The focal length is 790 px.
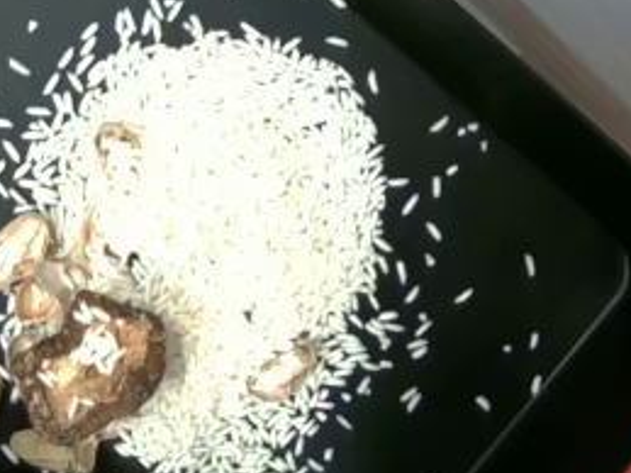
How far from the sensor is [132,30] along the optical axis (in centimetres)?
21.5

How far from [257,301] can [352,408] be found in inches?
1.88

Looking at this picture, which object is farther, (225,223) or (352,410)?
(352,410)

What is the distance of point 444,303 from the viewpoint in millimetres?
243

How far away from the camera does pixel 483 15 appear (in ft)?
0.72

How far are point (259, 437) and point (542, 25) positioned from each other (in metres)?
0.15

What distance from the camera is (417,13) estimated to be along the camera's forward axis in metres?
0.21

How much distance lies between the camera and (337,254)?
0.765 ft

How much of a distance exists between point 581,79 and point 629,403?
9.4 centimetres

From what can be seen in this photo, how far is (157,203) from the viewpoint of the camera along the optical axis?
8.54 inches

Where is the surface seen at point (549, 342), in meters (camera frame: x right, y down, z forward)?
(0.074, 0.033, 0.251)

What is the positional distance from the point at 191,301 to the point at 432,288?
0.07 metres

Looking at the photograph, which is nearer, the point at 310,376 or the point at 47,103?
the point at 47,103

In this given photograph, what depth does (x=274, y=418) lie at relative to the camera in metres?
0.24

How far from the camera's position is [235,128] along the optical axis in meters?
0.22

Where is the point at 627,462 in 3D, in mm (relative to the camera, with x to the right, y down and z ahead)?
(86, 62, 219)

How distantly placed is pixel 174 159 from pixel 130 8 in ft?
0.14

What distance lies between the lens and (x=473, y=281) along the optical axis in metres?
0.24

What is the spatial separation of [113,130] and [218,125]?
28 mm

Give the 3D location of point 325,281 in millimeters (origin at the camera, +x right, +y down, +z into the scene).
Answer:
(3, 13, 233)
